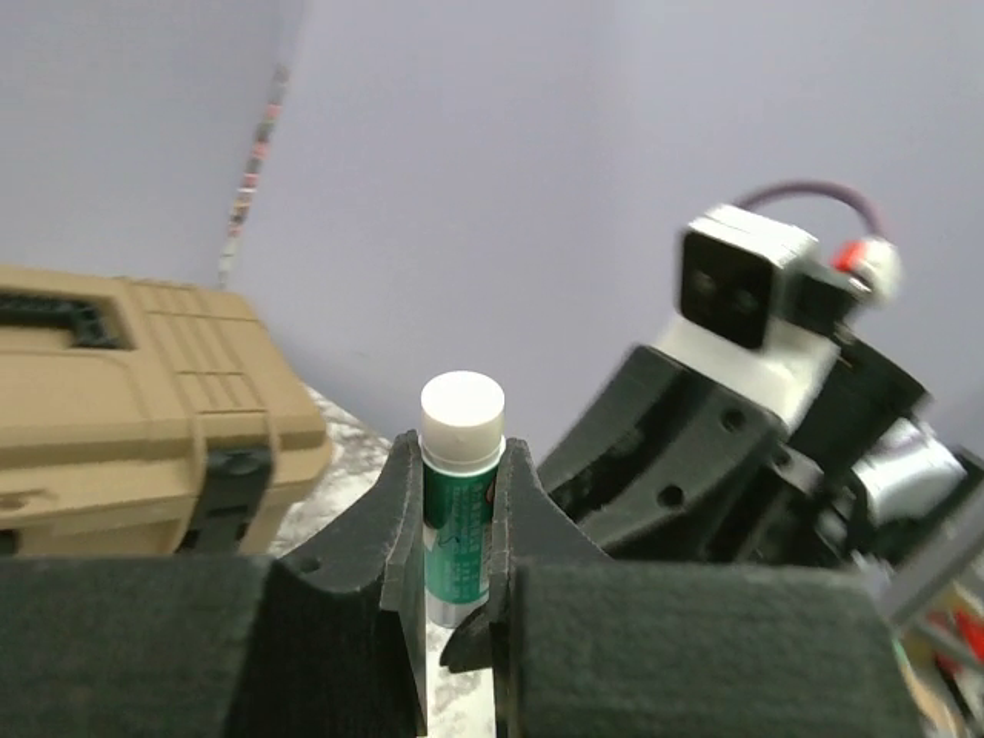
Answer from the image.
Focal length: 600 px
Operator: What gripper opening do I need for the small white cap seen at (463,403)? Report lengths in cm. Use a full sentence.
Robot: The real-world width of the small white cap seen at (463,403) is close to 1.7 centimetres.
